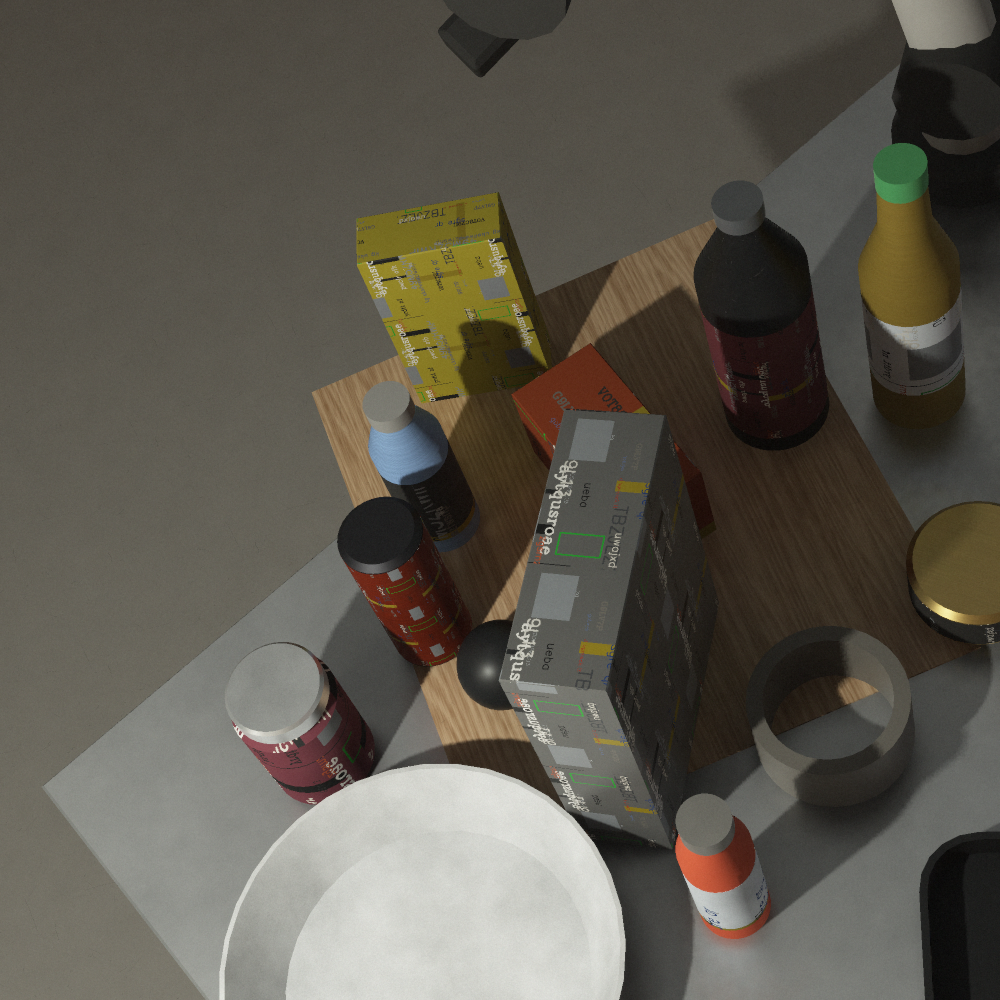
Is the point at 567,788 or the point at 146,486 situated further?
the point at 146,486

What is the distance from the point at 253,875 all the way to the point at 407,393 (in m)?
0.304

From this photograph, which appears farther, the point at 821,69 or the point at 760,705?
the point at 821,69

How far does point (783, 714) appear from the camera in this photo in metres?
1.202

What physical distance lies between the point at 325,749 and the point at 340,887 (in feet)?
0.294

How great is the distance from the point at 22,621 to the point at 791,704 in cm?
138.8

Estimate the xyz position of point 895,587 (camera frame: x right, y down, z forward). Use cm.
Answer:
(24.6, 5.4, 122.8)

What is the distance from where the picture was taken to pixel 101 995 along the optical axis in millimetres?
2099

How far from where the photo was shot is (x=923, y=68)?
4.153ft

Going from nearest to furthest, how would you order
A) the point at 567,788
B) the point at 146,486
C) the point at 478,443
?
the point at 567,788, the point at 478,443, the point at 146,486

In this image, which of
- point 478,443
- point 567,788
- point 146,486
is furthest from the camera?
point 146,486

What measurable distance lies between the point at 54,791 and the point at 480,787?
30.1cm

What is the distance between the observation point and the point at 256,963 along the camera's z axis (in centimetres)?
116.8

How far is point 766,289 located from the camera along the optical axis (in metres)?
1.163

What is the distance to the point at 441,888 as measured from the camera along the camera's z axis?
118.9 cm

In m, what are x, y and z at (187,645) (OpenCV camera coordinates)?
(-0.365, 0.170, 2.300)

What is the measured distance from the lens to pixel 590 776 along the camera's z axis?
1097 millimetres

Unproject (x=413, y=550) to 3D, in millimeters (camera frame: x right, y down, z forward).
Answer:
(-51, 30, 1166)

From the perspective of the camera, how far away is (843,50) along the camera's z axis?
253.9cm

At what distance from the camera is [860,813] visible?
3.807ft

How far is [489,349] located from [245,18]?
1.641 meters

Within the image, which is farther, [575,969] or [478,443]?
[478,443]

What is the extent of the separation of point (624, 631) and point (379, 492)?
1.231ft
